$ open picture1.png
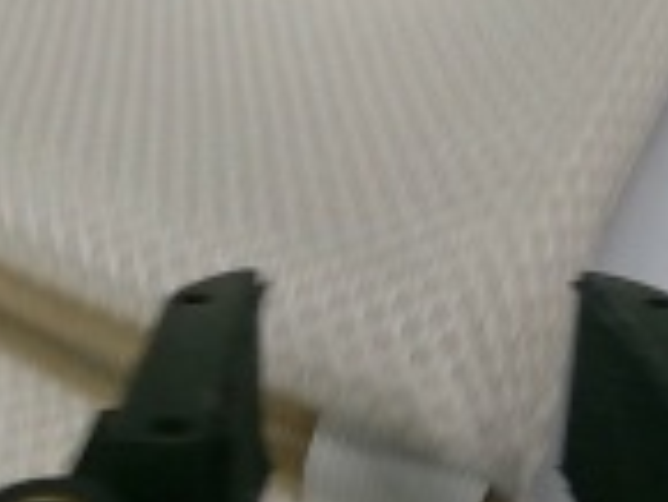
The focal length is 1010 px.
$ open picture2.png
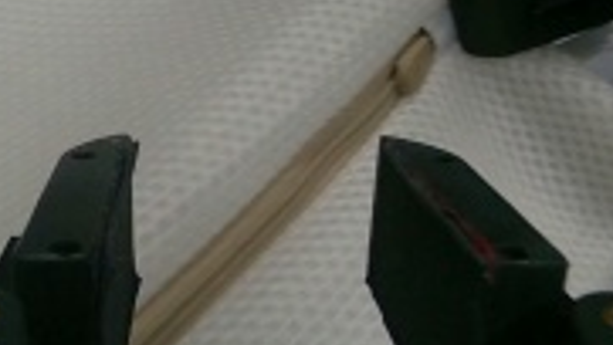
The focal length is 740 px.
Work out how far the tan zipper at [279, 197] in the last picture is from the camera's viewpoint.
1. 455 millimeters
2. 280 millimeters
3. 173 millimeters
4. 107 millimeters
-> 3
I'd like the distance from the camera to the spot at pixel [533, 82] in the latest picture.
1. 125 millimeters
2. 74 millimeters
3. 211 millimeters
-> 3
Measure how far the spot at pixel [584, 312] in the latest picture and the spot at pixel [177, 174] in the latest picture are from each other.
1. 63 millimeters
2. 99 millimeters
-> 2
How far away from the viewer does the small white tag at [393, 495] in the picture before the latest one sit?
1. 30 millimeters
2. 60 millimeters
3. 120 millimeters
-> 3
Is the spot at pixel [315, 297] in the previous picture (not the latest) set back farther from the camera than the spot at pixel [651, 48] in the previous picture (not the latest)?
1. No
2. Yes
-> 1
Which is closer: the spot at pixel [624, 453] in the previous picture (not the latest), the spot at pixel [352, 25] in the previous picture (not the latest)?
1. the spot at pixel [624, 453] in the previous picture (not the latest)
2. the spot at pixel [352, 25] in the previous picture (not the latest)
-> 1
